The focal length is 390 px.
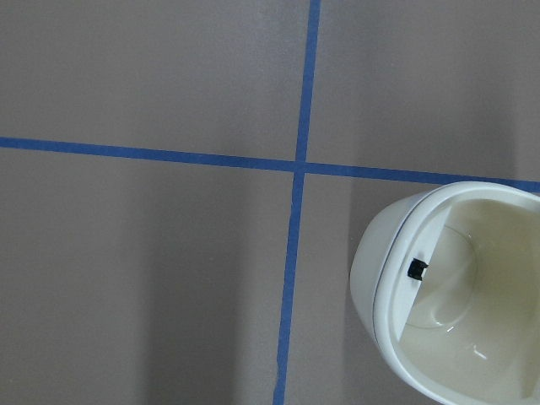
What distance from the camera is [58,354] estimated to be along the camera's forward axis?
0.371 metres

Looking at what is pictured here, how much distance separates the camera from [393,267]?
0.754ft

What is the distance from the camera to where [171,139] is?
14.70 inches

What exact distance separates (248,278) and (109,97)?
220 millimetres

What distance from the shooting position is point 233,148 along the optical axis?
0.371 metres

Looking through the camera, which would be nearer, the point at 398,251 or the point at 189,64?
the point at 398,251

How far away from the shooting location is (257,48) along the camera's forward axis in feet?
1.224

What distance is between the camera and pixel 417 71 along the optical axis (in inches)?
14.46

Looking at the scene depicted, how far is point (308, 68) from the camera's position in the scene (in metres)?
0.371

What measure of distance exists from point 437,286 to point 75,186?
35.4 cm

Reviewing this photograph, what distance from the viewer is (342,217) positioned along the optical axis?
365mm

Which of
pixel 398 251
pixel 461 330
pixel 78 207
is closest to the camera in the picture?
pixel 398 251

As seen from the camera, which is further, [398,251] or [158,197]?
[158,197]

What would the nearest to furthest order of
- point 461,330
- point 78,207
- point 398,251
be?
1. point 398,251
2. point 461,330
3. point 78,207

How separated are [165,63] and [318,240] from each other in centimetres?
22.4

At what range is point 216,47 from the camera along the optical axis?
0.375m

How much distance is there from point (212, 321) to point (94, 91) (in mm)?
249

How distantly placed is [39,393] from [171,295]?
0.159m

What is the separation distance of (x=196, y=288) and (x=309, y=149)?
6.68 inches

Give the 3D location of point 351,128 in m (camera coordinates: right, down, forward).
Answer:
(0.077, -0.068, 0.368)

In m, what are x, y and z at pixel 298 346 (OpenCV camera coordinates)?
(0.026, 0.136, 0.364)

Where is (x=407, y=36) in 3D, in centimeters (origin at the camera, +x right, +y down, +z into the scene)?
(13.0, -15.6, 36.9)

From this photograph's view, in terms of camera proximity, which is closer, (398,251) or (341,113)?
(398,251)
